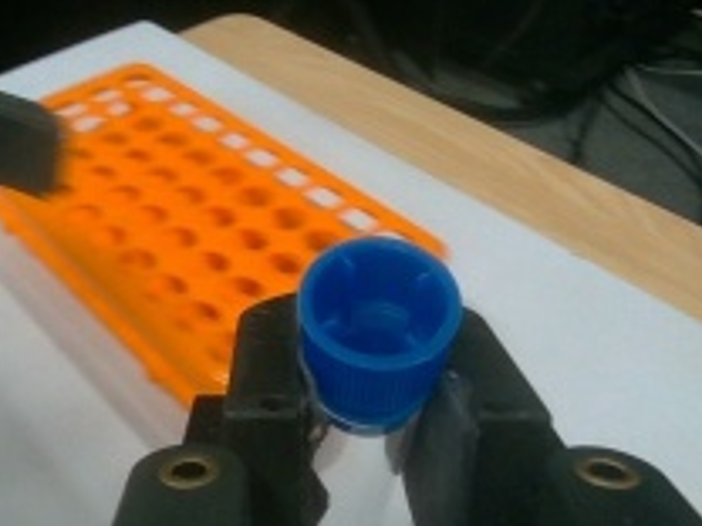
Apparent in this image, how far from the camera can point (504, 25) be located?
153.2cm

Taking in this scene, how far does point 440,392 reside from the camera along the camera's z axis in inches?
3.38

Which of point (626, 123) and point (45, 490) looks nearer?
point (45, 490)

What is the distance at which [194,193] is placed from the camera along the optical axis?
13.81 inches

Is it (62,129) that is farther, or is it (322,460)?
(62,129)

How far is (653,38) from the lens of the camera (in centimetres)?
191.5

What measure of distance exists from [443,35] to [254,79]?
3.546 feet

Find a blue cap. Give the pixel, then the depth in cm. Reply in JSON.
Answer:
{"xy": [379, 328], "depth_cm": 9.4}

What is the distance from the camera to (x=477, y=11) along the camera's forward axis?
151.9cm

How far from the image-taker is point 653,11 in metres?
1.84

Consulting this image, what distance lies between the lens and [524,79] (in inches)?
65.50

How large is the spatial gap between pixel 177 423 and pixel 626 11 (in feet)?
5.60

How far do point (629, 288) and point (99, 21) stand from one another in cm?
110.6

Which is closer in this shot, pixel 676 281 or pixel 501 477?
pixel 501 477

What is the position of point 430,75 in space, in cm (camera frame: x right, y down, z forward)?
(16.3, -39.2, 160.4)

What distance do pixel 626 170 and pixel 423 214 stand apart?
1.29 metres

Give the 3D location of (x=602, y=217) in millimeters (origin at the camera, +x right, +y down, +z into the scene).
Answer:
(147, -26, 453)

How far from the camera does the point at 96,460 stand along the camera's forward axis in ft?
0.94
